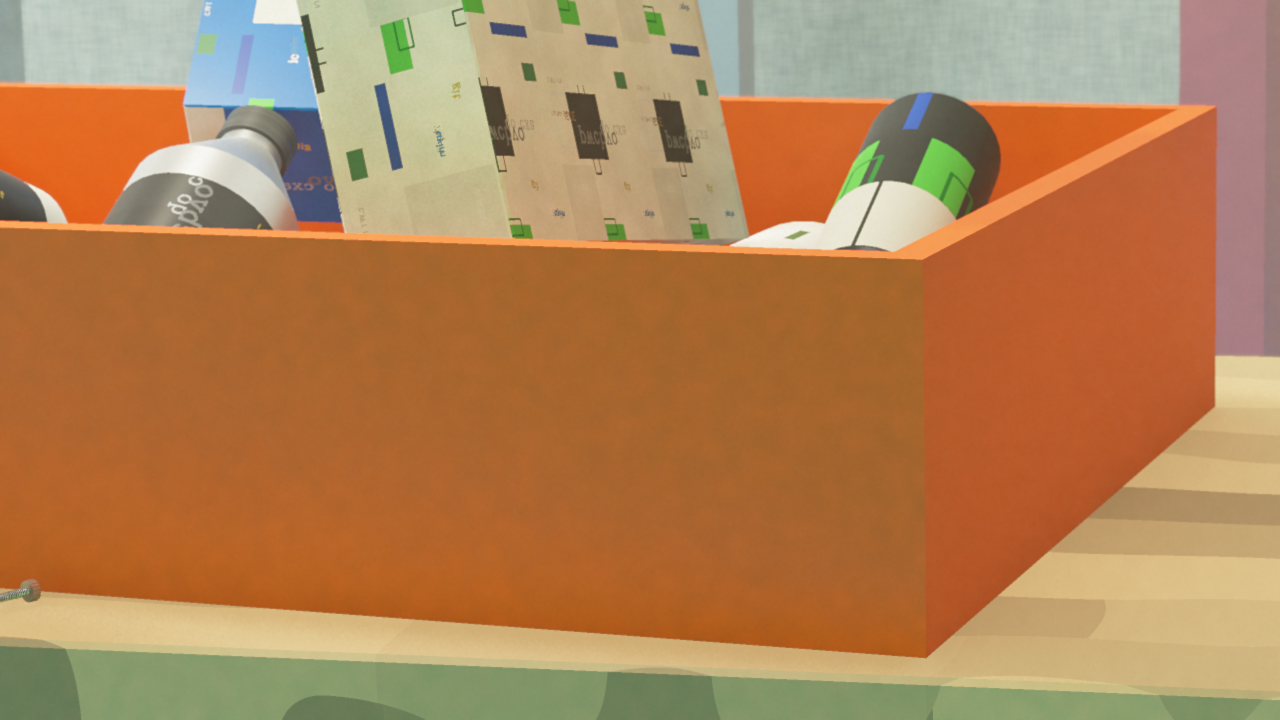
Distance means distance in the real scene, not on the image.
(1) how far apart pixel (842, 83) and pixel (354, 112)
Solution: 3.39 meters
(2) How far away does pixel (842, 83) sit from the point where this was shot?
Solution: 4.56 meters
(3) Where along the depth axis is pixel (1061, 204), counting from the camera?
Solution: 1.21 meters
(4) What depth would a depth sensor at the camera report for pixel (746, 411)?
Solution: 1.09 meters
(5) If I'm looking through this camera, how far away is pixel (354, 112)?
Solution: 1.20 meters
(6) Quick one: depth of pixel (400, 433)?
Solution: 1.14 meters
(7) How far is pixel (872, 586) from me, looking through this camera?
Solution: 1.09 meters
